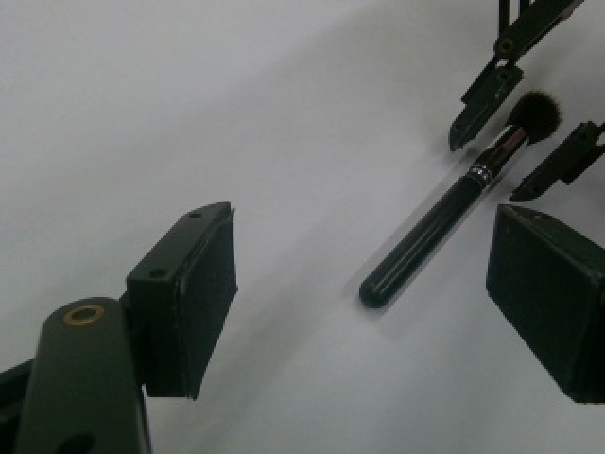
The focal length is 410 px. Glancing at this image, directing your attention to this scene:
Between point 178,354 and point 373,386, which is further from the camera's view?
point 373,386

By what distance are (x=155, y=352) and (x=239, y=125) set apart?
0.419 feet

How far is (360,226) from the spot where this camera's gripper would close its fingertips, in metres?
0.057

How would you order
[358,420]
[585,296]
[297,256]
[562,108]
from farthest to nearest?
[562,108] → [297,256] → [358,420] → [585,296]

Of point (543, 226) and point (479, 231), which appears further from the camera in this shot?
point (479, 231)

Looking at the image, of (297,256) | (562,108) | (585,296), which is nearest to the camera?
(585,296)

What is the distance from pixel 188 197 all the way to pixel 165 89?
58mm

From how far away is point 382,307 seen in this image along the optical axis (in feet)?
0.499

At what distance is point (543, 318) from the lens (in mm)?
82

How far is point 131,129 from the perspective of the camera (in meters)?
0.173

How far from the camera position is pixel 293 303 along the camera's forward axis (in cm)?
14.8

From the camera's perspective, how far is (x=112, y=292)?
14.1cm

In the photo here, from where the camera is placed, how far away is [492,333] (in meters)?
0.154

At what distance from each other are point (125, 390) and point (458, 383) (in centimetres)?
12.3

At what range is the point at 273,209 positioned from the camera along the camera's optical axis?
0.165 metres

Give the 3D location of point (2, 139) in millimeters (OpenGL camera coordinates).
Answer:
(-115, 34, -162)

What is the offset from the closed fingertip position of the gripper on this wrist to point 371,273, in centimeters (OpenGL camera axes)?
(1.1, -1.1, -4.2)

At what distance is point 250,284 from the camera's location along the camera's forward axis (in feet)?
0.489

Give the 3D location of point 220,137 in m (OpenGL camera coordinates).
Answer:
(-0.035, 0.039, -0.178)

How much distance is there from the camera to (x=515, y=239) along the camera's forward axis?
0.305 feet

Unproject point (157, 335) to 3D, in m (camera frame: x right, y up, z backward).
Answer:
(-0.025, -0.019, -0.073)

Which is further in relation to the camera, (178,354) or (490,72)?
(490,72)

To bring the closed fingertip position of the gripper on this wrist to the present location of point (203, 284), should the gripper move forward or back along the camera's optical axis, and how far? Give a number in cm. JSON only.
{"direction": "back", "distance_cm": 3.0}

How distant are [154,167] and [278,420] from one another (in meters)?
0.106

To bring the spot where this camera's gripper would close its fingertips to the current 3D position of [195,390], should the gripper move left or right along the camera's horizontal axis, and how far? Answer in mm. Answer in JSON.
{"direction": "left", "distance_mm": 36}
